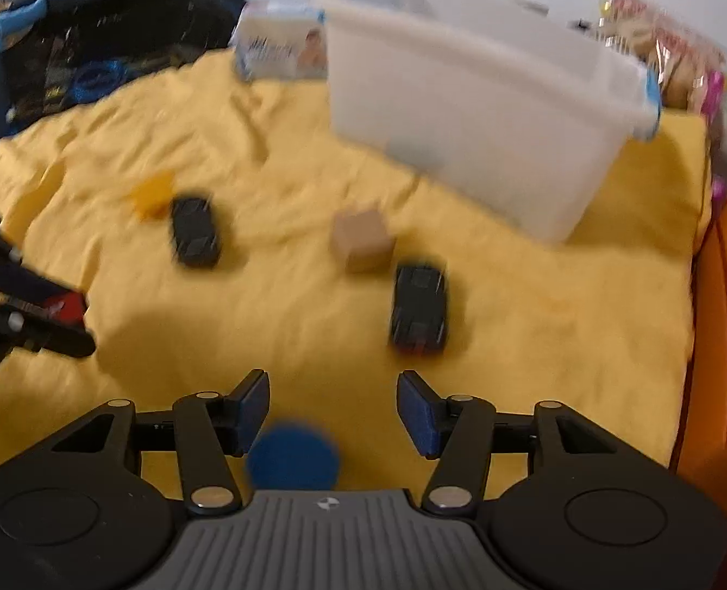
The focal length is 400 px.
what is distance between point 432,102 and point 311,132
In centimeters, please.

13.2

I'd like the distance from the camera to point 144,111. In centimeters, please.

35.2

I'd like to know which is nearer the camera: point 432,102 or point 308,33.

point 432,102

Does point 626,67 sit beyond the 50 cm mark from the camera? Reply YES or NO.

NO

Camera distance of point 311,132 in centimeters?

36.0

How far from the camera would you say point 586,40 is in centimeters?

28.5

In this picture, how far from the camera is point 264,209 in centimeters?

26.9

